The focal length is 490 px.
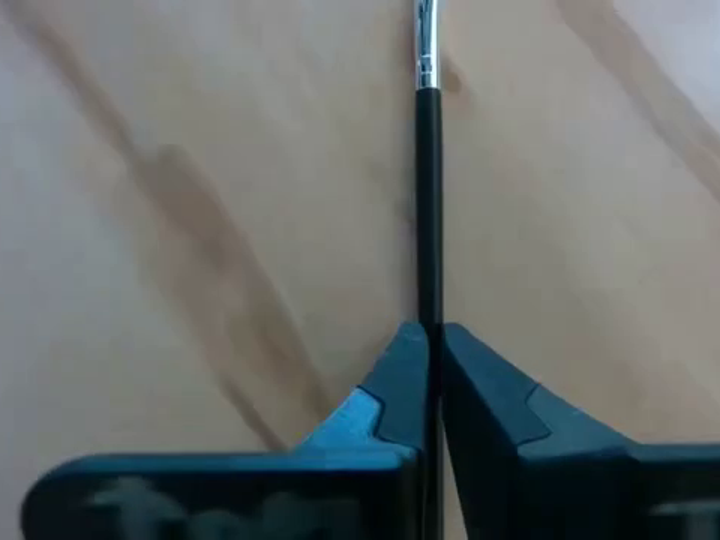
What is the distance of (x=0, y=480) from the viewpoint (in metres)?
0.105

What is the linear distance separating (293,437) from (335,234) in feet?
0.145

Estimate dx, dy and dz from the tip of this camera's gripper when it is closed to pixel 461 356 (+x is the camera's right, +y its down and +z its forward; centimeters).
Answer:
(0.0, -0.2, -2.2)

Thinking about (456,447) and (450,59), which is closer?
(456,447)

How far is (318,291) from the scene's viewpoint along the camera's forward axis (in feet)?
0.353

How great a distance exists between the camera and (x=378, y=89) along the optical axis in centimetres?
11.1

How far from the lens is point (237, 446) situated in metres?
0.105

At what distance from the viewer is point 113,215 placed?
109 mm

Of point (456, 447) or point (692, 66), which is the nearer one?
point (456, 447)

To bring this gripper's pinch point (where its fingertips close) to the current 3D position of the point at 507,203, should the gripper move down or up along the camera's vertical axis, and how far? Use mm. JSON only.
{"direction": "up", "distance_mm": 33}

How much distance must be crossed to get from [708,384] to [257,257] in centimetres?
10.6

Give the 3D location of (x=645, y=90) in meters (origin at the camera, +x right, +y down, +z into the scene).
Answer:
(0.068, -0.043, 0.111)

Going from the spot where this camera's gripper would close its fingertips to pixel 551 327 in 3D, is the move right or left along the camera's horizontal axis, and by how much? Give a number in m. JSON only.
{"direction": "right", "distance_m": 0.025}

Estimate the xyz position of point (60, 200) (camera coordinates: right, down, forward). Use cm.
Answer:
(-6.4, -1.5, 10.9)

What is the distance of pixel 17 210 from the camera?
10.9 cm

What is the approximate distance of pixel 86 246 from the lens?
109 mm

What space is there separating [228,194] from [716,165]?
11.4cm

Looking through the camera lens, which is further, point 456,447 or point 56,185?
point 56,185

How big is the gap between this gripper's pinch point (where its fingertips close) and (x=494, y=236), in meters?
0.028

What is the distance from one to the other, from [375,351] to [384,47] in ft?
0.227

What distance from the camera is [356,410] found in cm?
6.8

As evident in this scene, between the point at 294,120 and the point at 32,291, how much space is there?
6.7cm

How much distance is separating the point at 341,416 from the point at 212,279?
0.054 m

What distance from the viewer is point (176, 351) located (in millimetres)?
107

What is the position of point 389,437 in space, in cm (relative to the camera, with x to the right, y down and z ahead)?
(0.4, 2.1, 6.1)
